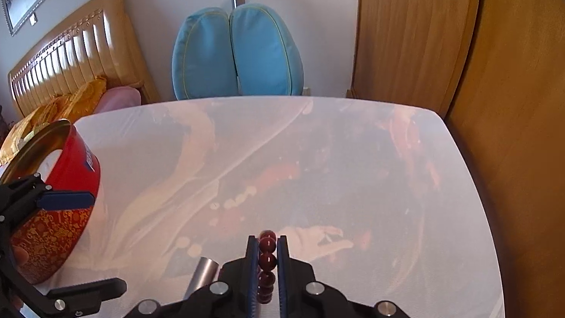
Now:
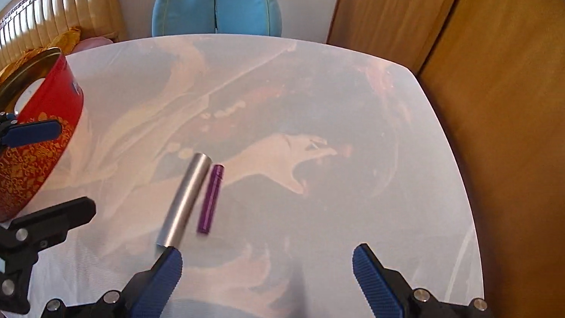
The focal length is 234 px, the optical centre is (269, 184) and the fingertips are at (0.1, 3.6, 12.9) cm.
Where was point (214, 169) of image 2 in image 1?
[223, 267]
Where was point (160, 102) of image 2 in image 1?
[171, 186]
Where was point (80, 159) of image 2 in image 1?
[98, 243]
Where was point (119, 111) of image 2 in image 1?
[132, 193]
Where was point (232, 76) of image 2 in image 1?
[243, 154]
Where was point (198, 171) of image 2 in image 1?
[205, 276]
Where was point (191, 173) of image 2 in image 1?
[199, 276]
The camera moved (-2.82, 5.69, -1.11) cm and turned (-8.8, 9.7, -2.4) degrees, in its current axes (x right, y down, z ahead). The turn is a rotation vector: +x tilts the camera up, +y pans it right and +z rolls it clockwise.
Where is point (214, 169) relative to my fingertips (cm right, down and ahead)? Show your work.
In image 1: (223, 267)
Lens distortion: too large to triangulate
Estimated depth ~ 19.2 cm
Right of the camera = (x - centre x) * depth / focal length = (214 - 269) * 19.2 / 234 = -4.5 cm
Down from the camera = (y - centre y) * depth / focal length = (169 - 184) * 19.2 / 234 = -1.2 cm
From the fingertips = (right, down, depth) - fingertips = (-4.5, -1.2, 19.2) - (0.1, 3.6, 12.9) = (-4.6, -4.8, 6.3) cm
Would closing now pinch that exact spot? no
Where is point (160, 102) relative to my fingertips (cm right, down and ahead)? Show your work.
In image 1: (171, 186)
Lens distortion: too large to triangulate
Estimated depth ~ 24.4 cm
Right of the camera ~ -12.9 cm
Down from the camera ~ -9.8 cm
From the fingertips = (right, down, depth) - fingertips = (-12.9, -9.8, 24.4) - (0.1, 3.6, 12.9) = (-13.0, -13.4, 11.5) cm
Would closing now pinch that exact spot? no
